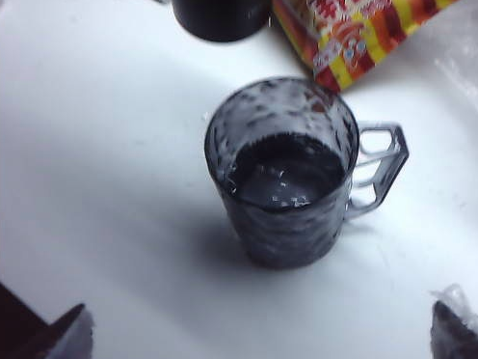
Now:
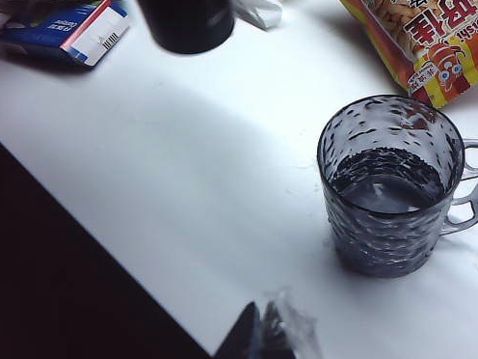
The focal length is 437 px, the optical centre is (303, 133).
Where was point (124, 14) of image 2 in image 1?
out of view
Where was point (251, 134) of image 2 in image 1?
[144, 120]
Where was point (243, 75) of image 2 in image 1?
[135, 53]
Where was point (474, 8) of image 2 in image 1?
out of view
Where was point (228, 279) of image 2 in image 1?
[117, 284]
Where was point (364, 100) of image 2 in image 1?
[259, 84]
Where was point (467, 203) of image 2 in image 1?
[370, 185]
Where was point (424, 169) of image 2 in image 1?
[327, 153]
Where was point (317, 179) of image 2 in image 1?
hidden
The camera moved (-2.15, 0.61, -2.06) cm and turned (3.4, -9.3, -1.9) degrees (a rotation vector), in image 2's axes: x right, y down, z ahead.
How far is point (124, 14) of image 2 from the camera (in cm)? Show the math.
Match in image 1: out of view, so can't triangulate
Estimated depth ≈ 47.0 cm
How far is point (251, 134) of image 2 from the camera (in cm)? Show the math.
Match in image 1: (144, 120)
Lens distortion: small
With the camera's turn undone = (144, 120) rotated by (-3.4, 9.3, 1.9) degrees = (221, 142)
Disparity in x = 221 - 251 = -30 px
Pixels from centre = 221 - 303 = -82 px
Depth = (focal length · move right - pixels from centre · move ahead) / disparity = (437 · (-2.15) - (-82) · (-2.06)) / (-30) = (-939.55 - 168.92) / (-30) = -1108.47 / (-30) = 36.9 cm
